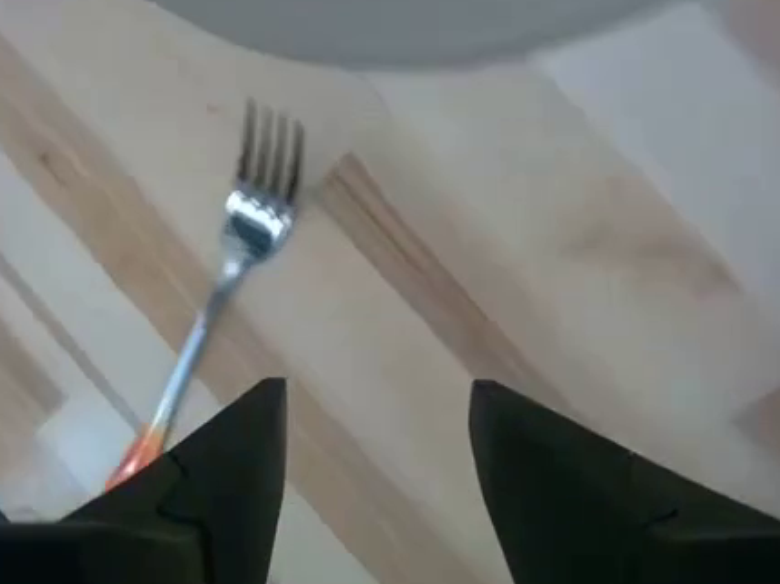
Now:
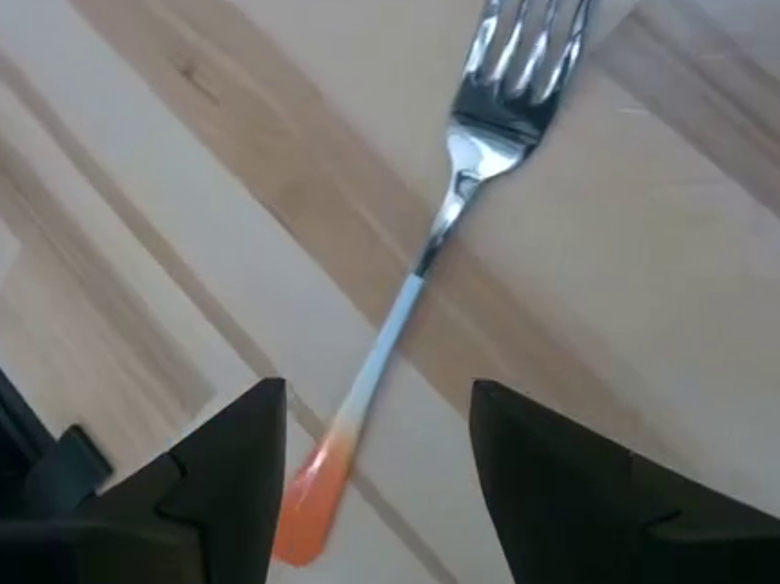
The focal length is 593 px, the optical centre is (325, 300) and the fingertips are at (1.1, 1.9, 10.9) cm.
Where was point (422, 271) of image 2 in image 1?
[207, 322]
